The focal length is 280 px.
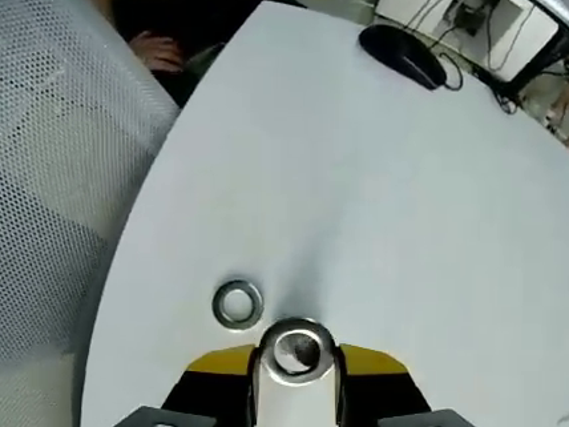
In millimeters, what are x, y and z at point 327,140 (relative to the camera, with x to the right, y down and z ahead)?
(37, -64, 237)

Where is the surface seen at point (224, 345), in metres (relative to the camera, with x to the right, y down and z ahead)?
(-0.043, 0.093, 0.180)

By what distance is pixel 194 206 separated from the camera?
8.21 inches

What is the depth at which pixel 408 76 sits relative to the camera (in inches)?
10.75

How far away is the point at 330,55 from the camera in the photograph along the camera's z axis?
0.272 metres

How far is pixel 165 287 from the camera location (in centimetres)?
18.8

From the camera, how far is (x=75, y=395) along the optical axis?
0.180 metres

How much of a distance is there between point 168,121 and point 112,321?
18.0 centimetres

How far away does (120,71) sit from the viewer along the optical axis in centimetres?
17.2

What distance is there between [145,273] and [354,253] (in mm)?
160

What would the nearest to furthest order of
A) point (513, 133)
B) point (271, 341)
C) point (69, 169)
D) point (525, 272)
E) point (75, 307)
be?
point (271, 341) < point (69, 169) < point (75, 307) < point (525, 272) < point (513, 133)

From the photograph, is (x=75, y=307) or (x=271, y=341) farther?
(x=75, y=307)

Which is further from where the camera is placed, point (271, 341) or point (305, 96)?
point (305, 96)

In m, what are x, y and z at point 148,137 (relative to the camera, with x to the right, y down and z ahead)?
(-0.123, -0.069, 0.227)

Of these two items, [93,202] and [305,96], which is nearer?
[93,202]

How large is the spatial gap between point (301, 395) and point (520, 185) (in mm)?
332

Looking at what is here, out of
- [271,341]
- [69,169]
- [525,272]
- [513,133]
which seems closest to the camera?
[271,341]

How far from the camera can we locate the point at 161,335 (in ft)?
0.581

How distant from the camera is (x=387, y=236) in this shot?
21.5 centimetres

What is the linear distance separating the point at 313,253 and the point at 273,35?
24.7 centimetres

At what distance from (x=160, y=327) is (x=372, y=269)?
166mm

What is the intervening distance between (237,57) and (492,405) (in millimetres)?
450

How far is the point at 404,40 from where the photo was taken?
0.251 meters
